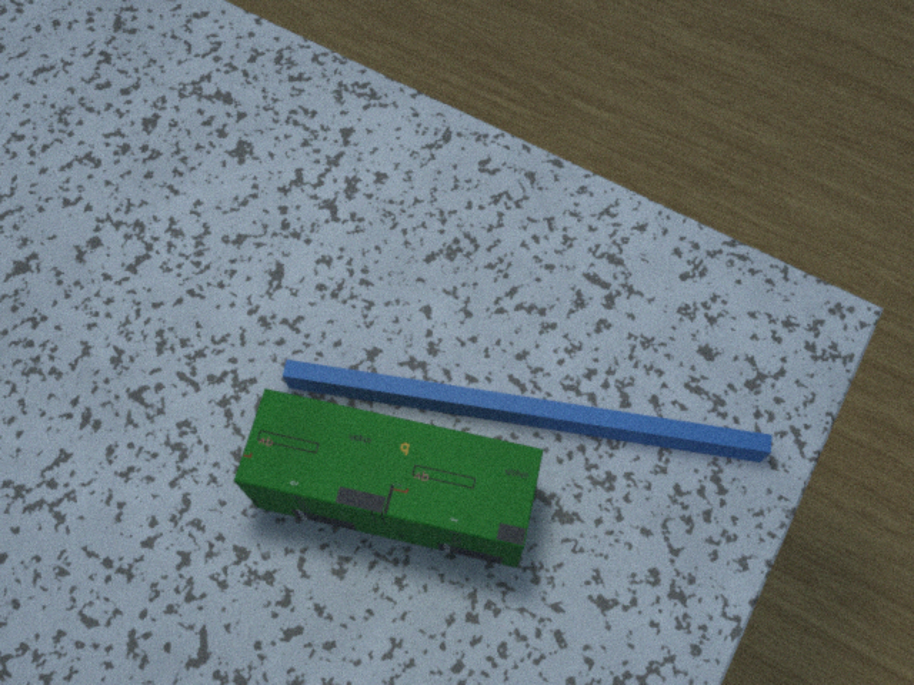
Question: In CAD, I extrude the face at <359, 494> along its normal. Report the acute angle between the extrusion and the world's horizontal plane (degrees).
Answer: around 90 degrees

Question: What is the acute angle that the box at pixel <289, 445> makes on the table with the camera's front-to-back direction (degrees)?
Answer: around 77 degrees

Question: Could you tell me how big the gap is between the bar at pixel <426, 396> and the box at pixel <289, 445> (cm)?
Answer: around 2.3 centimetres

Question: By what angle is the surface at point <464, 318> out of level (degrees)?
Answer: around 0 degrees

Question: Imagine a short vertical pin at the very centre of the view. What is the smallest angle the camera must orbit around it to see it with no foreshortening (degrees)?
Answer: around 67 degrees

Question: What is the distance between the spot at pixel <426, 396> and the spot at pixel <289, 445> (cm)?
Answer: around 9.2 centimetres

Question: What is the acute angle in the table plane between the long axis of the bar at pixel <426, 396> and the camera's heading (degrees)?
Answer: around 80 degrees

